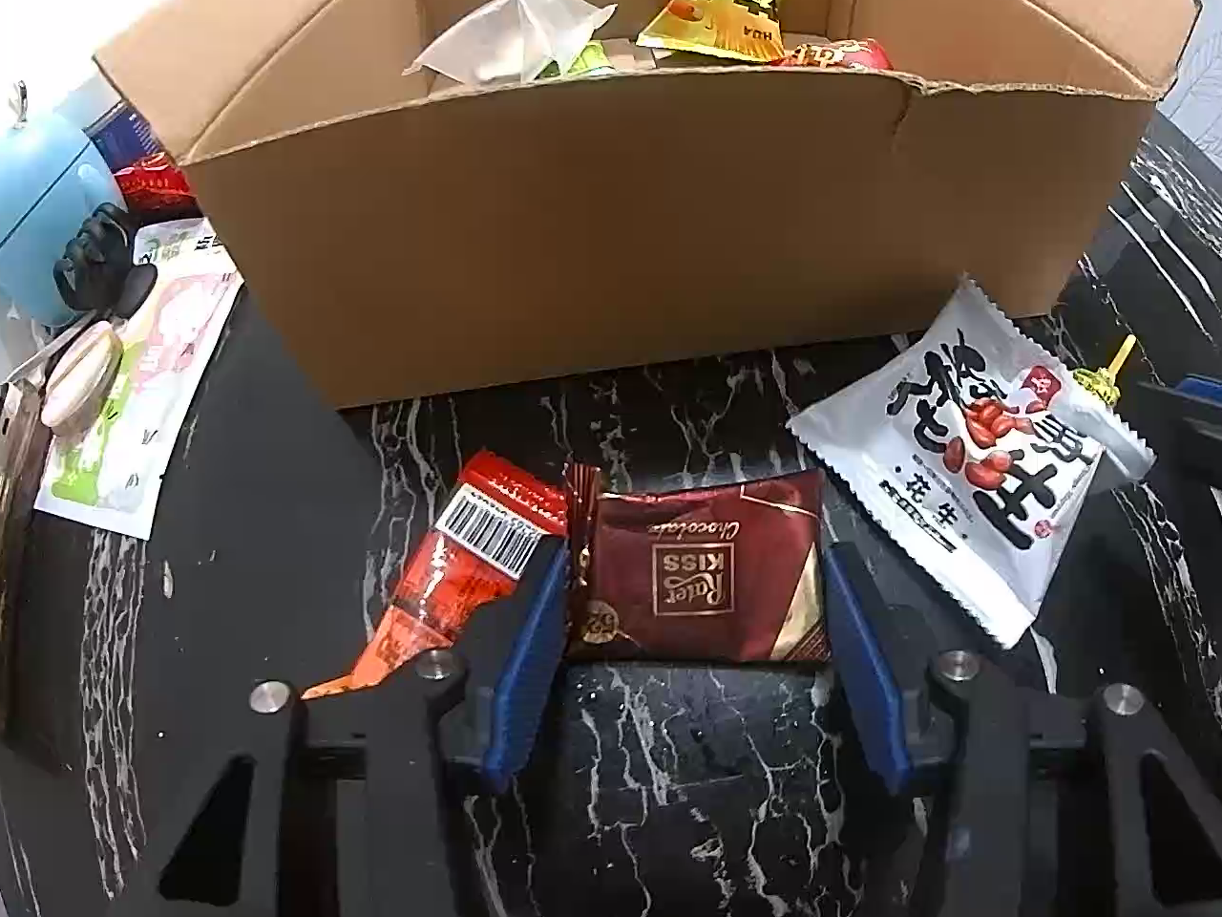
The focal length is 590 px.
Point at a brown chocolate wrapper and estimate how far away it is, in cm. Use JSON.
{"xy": [706, 571], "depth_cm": 11.5}
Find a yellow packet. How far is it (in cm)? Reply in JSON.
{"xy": [723, 10], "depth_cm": 24.1}
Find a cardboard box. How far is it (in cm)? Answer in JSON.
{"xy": [426, 235], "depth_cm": 10.4}
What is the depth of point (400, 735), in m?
0.06
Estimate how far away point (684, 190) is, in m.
0.11
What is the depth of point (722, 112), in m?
0.09
